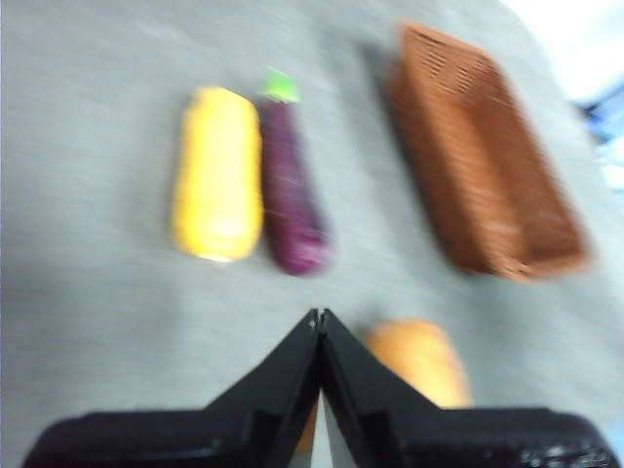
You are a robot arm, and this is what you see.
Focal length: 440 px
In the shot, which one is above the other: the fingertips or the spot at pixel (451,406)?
In the shot, the fingertips are above the spot at pixel (451,406).

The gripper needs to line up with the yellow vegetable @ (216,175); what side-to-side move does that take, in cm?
Best guess: 6.0 centimeters to the left.

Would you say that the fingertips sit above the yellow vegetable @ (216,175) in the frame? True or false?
False.

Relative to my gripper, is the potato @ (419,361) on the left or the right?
Right, as far as I can tell.

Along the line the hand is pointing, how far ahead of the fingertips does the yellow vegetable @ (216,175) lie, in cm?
14.1 centimeters forward.

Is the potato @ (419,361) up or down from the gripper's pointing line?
It's down.

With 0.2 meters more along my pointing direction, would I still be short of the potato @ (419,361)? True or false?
False.

